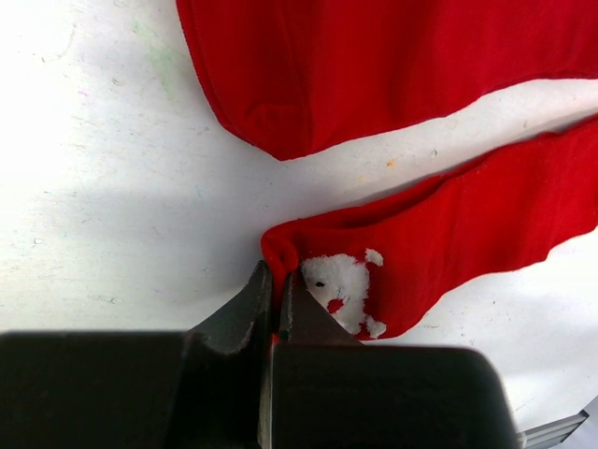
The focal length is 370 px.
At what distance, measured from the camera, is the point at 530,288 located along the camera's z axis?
25.8 cm

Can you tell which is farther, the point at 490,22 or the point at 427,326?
the point at 427,326

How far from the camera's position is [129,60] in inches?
3.76

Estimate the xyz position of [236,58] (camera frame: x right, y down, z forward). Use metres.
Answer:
(-0.016, -0.044, 0.095)

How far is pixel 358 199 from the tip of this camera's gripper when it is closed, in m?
0.042

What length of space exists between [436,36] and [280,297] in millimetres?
91

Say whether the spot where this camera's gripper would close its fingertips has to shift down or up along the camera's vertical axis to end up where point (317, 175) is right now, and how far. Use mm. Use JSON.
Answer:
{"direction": "up", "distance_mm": 37}

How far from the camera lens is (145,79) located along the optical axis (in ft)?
0.326

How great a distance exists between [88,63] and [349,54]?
70 millimetres

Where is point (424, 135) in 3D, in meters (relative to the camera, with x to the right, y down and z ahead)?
(0.051, -0.037, 0.146)

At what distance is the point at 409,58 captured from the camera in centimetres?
11.1

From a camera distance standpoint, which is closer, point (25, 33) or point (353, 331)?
point (25, 33)

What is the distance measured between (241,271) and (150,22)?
9.2 cm

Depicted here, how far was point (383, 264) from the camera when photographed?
0.151 m

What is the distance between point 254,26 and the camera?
9.2 cm

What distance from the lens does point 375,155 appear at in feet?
0.468

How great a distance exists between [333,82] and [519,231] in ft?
0.464

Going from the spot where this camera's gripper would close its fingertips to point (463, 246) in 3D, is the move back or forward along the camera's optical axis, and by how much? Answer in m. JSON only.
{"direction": "forward", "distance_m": 0.036}

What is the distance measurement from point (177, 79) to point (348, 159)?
0.067 m

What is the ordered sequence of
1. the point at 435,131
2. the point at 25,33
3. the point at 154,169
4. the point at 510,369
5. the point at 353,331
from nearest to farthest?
the point at 25,33, the point at 154,169, the point at 435,131, the point at 353,331, the point at 510,369

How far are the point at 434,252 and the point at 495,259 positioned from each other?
5.8cm

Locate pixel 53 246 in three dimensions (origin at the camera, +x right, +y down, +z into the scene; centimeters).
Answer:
(-7.8, 0.6, 11.5)

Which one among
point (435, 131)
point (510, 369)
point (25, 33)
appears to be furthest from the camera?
point (510, 369)

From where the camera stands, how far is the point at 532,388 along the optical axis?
39.5 cm

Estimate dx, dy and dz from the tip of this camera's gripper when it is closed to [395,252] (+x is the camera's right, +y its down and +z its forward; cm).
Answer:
(4.6, -0.7, 0.0)

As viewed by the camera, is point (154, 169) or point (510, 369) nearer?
point (154, 169)

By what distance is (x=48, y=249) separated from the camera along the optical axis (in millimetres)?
115
